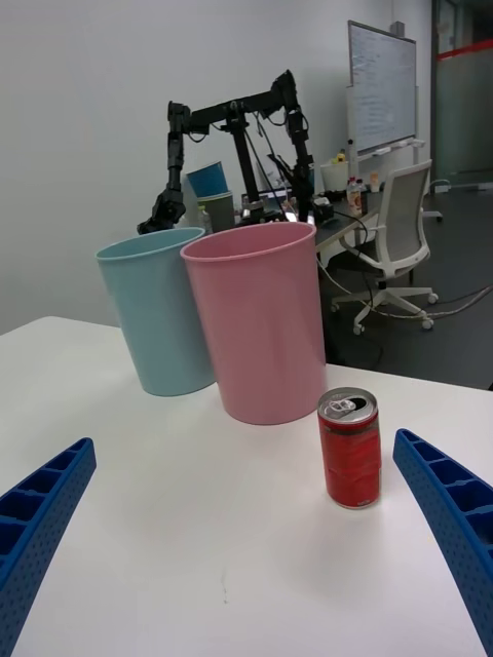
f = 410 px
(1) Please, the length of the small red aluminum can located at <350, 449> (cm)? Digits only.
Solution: 11.2
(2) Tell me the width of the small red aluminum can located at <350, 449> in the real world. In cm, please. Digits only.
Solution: 5.1
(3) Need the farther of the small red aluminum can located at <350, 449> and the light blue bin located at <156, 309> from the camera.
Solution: light blue bin
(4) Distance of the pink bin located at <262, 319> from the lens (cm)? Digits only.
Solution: 44.5
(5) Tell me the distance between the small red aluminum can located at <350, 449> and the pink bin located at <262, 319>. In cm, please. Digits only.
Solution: 16.9
